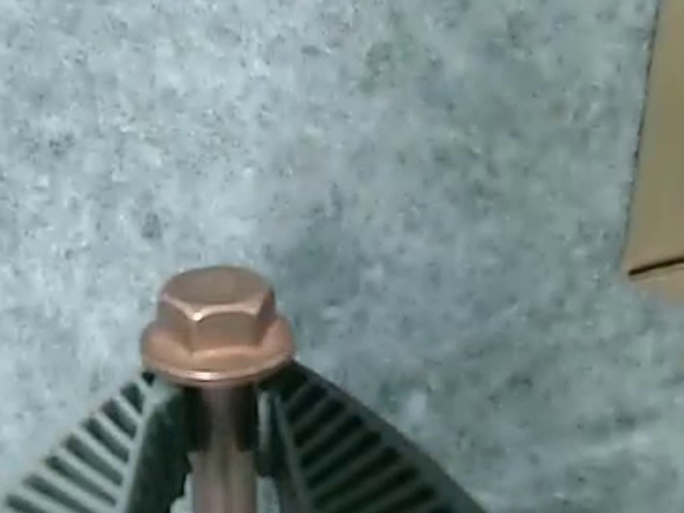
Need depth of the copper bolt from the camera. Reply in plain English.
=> It's about 0.106 m away.
